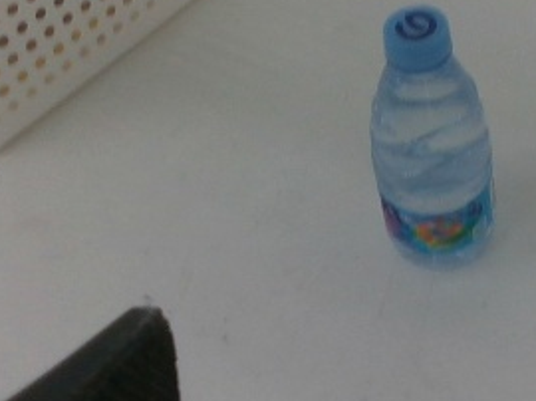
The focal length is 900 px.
Which should you avoid if you want the smaller object, the blue cap at (415,28) or the bottle at (429,130)?
the bottle
If the image is read out row by row starting from the top, is the blue cap at (415,28) reached after the bottle at (429,130)?
no
Is the blue cap at (415,28) neither left of the centre nor in the exact middle of the photo?
yes
Which would take more copies to span the length of a table: the blue cap at (415,28) or the bottle at (429,130)?
the blue cap
After exchanging the two side halves of this picture, would the left half contain the blue cap at (415,28)?
yes
